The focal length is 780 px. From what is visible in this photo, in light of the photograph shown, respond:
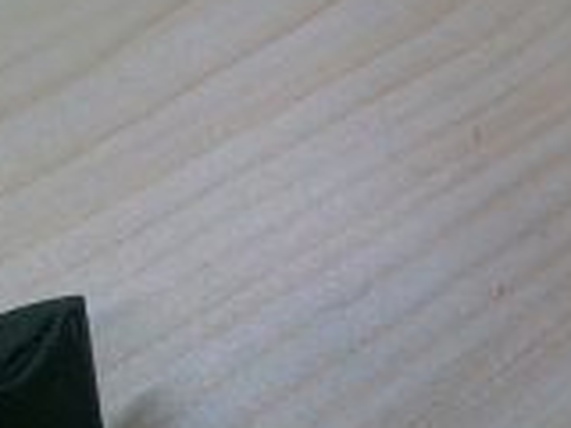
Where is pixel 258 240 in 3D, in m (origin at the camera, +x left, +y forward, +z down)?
(0.004, 0.114, 0.004)

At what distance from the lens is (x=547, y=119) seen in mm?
120

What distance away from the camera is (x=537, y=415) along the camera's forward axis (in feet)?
0.31

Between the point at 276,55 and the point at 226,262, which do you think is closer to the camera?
the point at 226,262

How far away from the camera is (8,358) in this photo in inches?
3.02

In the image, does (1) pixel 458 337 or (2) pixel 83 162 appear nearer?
(1) pixel 458 337

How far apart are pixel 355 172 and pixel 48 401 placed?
0.06 m

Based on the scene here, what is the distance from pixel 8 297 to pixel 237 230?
33mm

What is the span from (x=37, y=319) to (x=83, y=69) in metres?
0.06

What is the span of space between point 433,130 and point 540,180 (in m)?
0.02

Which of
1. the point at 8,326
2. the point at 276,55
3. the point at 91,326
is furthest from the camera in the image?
the point at 276,55

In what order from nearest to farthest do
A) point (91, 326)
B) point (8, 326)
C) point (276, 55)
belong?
point (8, 326) → point (91, 326) → point (276, 55)

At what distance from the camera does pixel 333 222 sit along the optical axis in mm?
114

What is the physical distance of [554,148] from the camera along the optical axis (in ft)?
0.38

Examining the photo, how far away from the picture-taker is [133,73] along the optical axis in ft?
0.44

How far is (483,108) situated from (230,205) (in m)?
0.04

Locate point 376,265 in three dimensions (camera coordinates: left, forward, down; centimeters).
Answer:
(-1.3, 11.0, 0.7)

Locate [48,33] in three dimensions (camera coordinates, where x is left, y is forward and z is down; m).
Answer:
(0.039, 0.141, -0.030)

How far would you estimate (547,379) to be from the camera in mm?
97

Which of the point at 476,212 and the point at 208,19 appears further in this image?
the point at 208,19

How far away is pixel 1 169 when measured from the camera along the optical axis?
127 mm

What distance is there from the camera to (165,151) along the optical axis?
0.409ft
